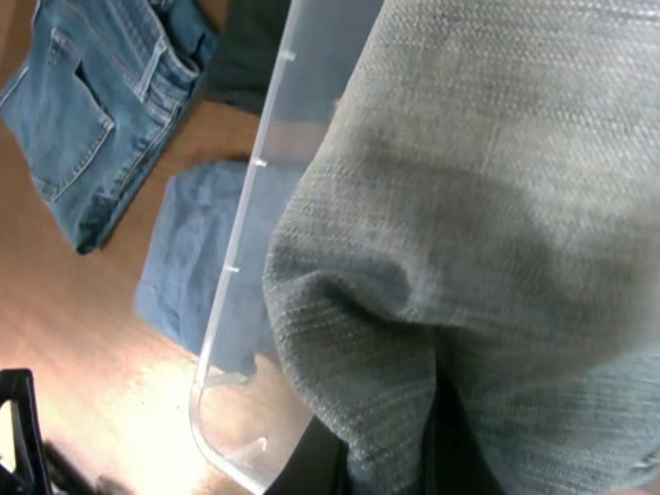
Which is nearer in depth, point <362, 458> or point <125, 283>?
=> Point <362, 458>.
I'm wondering how far point <125, 283> is from point <387, 458>. Roughly is fine.
=> About 46 cm.
How much distance separates the camera from point <176, 44>? Roughly is fine.
=> About 42 cm.
